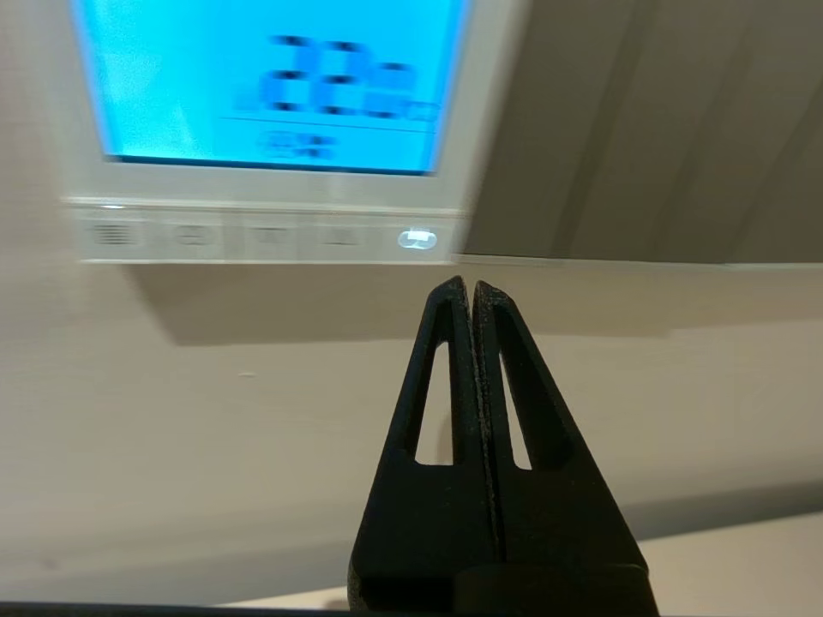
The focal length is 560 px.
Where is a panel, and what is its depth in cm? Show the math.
Location: (269, 183)
Opposite edges: (56, 132), (489, 132)
Size in the image = 489 - 56 = 433 px
True size ≈ 8.8 cm
Depth = focal length × true size / size in the image = 560 × 8.8 / 433 = 11.4 cm
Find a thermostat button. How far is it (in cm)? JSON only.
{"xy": [417, 238], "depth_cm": 14.0}
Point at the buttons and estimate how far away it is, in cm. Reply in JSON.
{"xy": [218, 236], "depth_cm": 12.7}
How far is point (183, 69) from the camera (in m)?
0.104
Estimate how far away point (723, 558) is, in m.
0.289
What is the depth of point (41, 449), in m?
0.185
